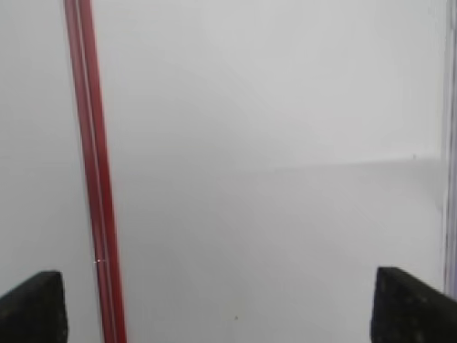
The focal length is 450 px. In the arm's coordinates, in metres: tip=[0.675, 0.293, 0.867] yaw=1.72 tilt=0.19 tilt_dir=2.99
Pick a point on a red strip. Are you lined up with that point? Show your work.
Red strip: pixel (113, 330)
Going straight down, the gripper lands at: (207, 221)
Gap right in the image ≈ -0.045 m
Gap up in the image ≈ -0.053 m
Image right, in the arm's axes = (cos(yaw), sin(yaw)) = (cos(1.72), sin(1.72)) = (-0.149, 0.989)
Image up, in the arm's axes = (-sin(yaw), cos(yaw)) = (-0.989, -0.149)
Move = gap right × image right + gap up × image up = -0.045 × (-0.149, 0.989) + (-0.053) × (-0.989, -0.149) = (0.059, -0.037) m
Target = tip + move = (0.675, 0.293) + (0.059, -0.037) = (0.734, 0.256) m
Length of the move = √(0.059² + (-0.037)²) = 0.070 m
Lined up (within 0.02 m)? 0.070 ≥ 0.02, so no
